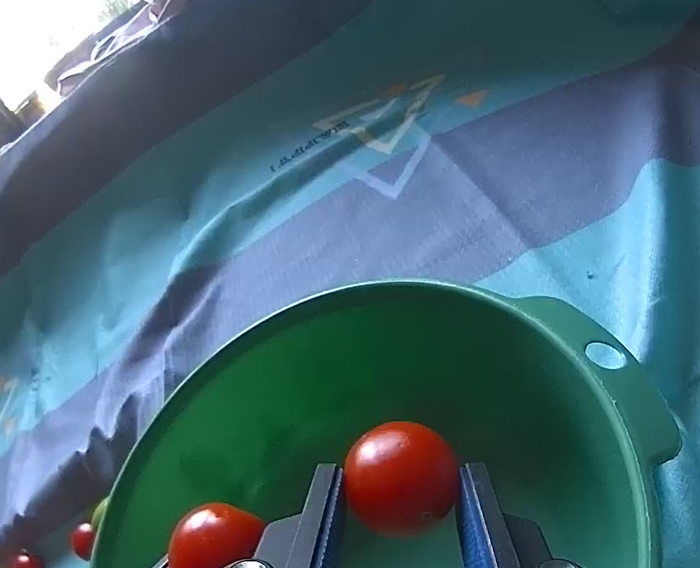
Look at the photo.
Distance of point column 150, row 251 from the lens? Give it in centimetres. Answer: around 50.9 centimetres
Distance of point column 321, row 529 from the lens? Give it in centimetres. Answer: around 8.9 centimetres
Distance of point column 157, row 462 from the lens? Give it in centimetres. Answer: around 20.4 centimetres
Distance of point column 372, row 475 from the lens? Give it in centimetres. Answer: around 10.8 centimetres
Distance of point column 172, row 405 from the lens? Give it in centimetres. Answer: around 20.9 centimetres
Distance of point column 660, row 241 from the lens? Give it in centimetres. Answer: around 21.5 centimetres
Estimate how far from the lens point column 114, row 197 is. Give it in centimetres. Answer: around 55.0 centimetres
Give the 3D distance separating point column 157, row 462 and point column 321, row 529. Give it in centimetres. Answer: around 14.3 centimetres
